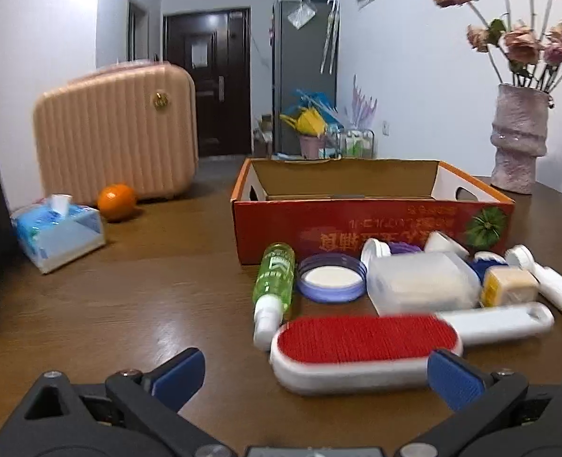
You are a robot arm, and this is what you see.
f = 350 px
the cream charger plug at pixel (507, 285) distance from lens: 247 mm.
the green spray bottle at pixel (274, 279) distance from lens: 286 mm.
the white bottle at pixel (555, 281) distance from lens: 267 mm.
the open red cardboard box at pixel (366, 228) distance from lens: 355 mm.
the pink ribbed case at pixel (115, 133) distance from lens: 534 mm.
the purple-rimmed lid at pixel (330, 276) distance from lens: 331 mm.
